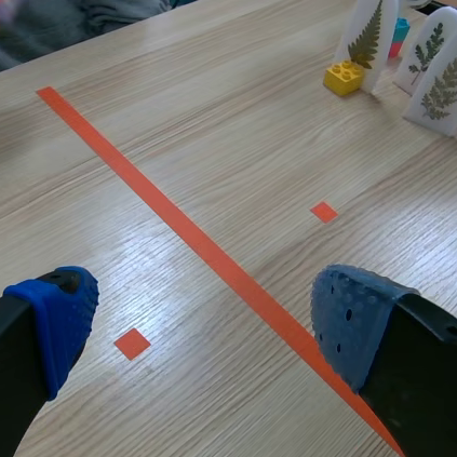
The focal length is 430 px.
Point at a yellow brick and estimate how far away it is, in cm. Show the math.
Position in the image: (344, 78)
Endpoints: (327, 69), (360, 86)
Span in pixels = √((360 − 327)² + (86 − 69)²) = 37 px
Actual span ≈ 4.4 cm
Distance = focal length × actual span ÷ span in pixels = 430 × 4.4 ÷ 37 = 51.1 cm
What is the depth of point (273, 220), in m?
0.39
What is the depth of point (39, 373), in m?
0.11
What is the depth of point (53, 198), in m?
0.40
